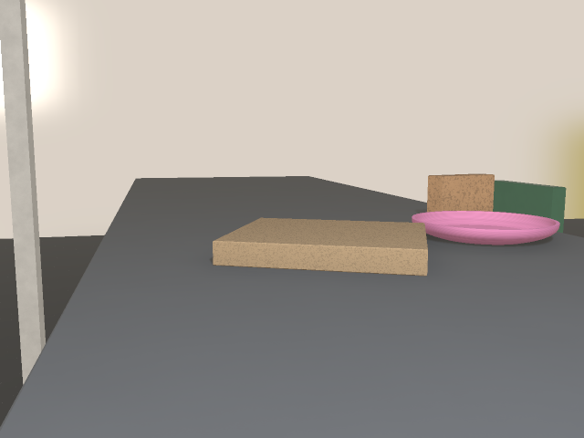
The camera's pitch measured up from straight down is 82°.
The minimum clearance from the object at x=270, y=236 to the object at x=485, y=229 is 6 millimeters.
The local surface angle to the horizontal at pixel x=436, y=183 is 90°.
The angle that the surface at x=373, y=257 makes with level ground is 90°.
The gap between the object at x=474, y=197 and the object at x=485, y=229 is 33 millimeters.
